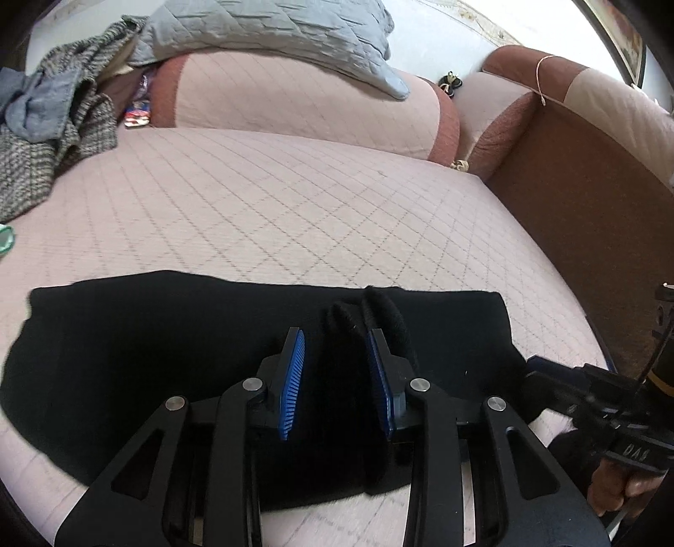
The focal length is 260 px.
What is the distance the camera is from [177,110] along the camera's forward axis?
40.6 centimetres

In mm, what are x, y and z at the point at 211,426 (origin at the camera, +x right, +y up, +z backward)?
(-36, -45, -60)

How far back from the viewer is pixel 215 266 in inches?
7.95

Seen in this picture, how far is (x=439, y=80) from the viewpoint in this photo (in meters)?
0.659

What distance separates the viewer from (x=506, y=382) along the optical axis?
5.75 inches

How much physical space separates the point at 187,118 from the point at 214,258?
452 millimetres

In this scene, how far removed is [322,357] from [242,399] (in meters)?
0.071

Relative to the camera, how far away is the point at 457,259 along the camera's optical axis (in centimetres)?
29.9

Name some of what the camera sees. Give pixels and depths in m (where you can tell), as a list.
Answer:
- quilted pink sofa seat (294,202): 0.294 m
- grey quilted blanket (269,33)
- folded black pants (168,344): 0.108 m

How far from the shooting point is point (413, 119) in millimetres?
516

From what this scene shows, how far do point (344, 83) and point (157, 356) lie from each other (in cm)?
58.6

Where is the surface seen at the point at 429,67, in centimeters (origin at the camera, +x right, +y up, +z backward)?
(32.7, 70.5, -62.6)

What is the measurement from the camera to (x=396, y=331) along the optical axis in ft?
0.441

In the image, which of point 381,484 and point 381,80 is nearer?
point 381,484

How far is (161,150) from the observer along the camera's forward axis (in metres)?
0.321

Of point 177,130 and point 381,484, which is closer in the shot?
point 381,484

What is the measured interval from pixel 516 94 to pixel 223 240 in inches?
32.06

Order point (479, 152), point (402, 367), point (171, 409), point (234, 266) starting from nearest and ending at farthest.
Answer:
point (171, 409) → point (402, 367) → point (234, 266) → point (479, 152)
